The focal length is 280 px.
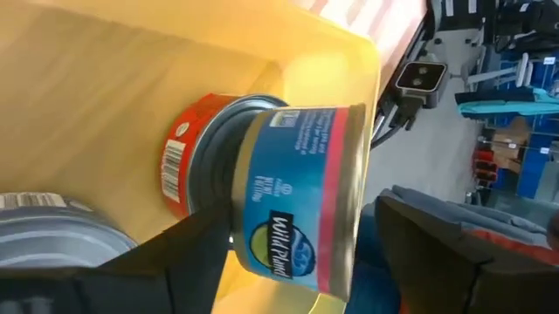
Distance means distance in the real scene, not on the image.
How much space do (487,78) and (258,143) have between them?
2.724m

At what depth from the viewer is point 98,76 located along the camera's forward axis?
120mm

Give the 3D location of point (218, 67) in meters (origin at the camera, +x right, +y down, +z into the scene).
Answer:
(-0.036, -0.053, 0.163)

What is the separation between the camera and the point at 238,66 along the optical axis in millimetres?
172

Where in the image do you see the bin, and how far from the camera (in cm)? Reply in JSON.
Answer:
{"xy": [131, 96], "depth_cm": 13.1}

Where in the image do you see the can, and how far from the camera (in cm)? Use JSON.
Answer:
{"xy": [288, 196], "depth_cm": 9.8}

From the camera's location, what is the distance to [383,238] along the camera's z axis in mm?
99

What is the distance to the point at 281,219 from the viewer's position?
0.326 ft

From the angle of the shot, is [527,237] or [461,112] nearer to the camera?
[527,237]

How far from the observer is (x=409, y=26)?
1.123 ft

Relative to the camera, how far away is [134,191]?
141 mm

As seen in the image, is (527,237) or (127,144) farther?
(527,237)

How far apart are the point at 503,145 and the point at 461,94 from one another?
8.930 feet

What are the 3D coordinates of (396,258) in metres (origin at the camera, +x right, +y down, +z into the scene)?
(0.037, 0.032, 0.091)

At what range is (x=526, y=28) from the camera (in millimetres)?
579

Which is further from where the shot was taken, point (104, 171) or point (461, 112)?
point (461, 112)

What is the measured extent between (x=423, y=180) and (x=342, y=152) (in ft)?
11.202

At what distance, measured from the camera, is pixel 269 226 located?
10.1 cm

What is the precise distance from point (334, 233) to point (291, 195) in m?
0.019
